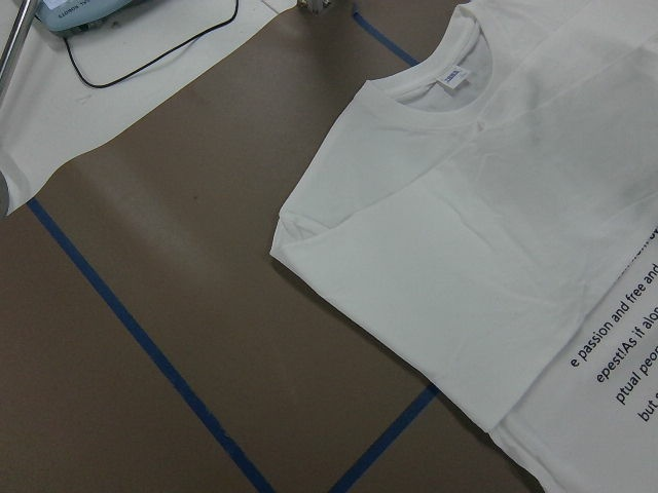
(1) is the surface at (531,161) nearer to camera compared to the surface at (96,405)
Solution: Nope
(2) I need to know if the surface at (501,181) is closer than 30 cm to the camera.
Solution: Nope
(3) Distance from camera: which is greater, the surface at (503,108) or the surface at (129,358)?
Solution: surface at (503,108)
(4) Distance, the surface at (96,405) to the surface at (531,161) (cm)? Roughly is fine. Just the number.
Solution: 46
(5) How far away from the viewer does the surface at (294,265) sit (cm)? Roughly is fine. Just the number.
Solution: 44
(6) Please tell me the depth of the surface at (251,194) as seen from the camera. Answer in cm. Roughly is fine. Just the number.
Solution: 47
